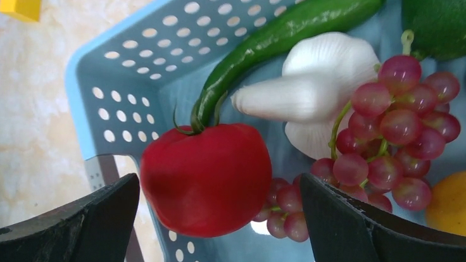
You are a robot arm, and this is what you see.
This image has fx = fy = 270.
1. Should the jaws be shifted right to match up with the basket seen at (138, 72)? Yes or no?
No
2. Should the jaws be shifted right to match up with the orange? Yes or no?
Yes
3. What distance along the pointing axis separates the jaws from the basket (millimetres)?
88
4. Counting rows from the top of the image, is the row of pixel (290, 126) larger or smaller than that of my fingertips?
Smaller
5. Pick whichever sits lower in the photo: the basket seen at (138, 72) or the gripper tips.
The gripper tips
